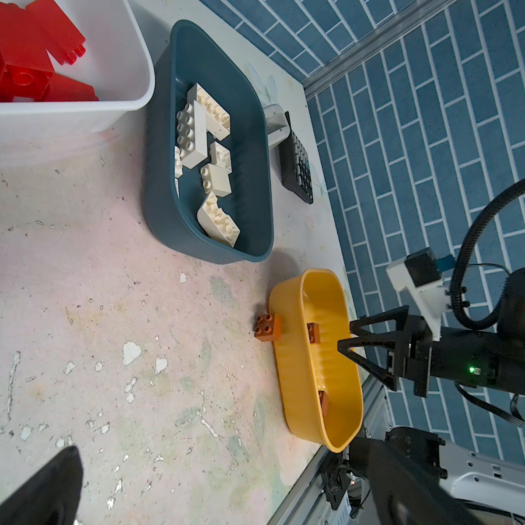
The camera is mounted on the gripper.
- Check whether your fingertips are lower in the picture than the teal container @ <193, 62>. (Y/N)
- Y
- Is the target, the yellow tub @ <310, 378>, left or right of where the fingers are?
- Right
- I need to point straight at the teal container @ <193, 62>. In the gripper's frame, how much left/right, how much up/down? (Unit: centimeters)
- Left by 3.5 cm, up by 15.6 cm
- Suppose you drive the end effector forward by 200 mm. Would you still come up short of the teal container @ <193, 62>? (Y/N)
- Y
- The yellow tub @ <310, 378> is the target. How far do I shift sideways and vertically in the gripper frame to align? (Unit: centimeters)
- Right by 11.8 cm, down by 19.6 cm
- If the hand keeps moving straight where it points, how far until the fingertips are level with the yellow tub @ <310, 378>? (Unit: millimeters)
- Approximately 242 mm
